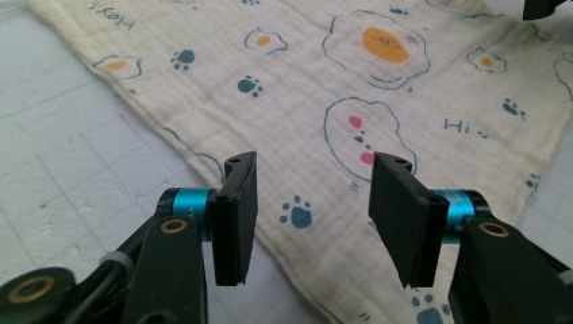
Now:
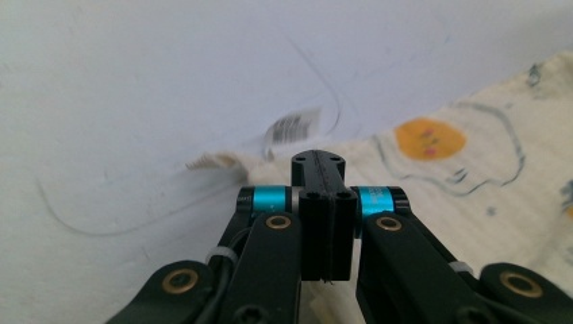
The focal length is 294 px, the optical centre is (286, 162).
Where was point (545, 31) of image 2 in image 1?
out of view
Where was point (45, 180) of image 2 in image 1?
out of view
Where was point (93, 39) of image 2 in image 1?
out of view
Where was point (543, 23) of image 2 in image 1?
out of view
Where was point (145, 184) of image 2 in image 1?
[19, 87]
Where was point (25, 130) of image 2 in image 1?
out of view
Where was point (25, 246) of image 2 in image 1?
out of view
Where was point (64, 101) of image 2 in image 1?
out of view
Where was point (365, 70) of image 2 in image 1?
out of view
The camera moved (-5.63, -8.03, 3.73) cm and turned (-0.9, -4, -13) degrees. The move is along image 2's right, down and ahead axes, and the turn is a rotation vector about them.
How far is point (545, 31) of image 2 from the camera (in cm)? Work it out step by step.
Same point in image 1: out of view, so can't triangulate
Depth by eye: about 25.9 cm
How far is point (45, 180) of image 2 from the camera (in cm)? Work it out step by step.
Same point in image 1: out of view, so can't triangulate
Depth by eye: about 11.7 cm
